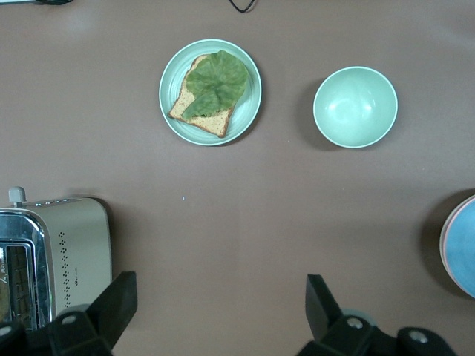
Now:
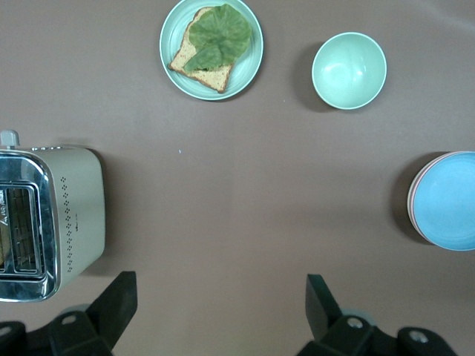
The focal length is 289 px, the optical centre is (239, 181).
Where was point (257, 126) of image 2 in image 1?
[261, 169]
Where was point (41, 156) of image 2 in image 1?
[39, 212]
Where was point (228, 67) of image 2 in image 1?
[227, 112]
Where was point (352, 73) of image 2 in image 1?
[360, 108]
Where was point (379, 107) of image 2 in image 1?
[395, 141]
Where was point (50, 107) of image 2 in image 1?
[62, 160]
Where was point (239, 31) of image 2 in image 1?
[236, 75]
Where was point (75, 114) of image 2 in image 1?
[84, 165]
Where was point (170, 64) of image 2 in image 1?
[169, 112]
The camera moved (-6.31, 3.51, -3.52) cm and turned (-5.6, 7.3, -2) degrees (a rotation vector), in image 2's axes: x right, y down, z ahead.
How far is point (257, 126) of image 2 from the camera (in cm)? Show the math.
Same point in image 1: (261, 169)
Lens distortion: small
Corrected for the turn = (261, 169) rotated by (5.6, -7.3, 2) degrees = (225, 141)
Parallax in x = 225 - 257 = -32 px
Pixels from centre = 225 - 239 = -14 px
Depth = (focal length · move right - pixels from centre · move ahead) / parallax = (289 · (-6.31) - (-14) · (-3.52)) / (-32) = (-1823.59 - 49.28) / (-32) = -1872.87 / (-32) = 58.5 cm
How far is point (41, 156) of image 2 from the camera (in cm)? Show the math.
Same point in image 1: (39, 212)
Lens distortion: small
Corrected for the turn = (39, 212) rotated by (5.6, -7.3, 2) degrees = (-20, 177)
Parallax in x = -20 - 41 = -61 px
Pixels from centre = -20 - 239 = -259 px
Depth = (focal length · move right - pixels from centre · move ahead) / parallax = (289 · (-6.31) - (-259) · (-3.52)) / (-61) = (-1823.59 - 911.68) / (-61) = -2735.27 / (-61) = 44.8 cm
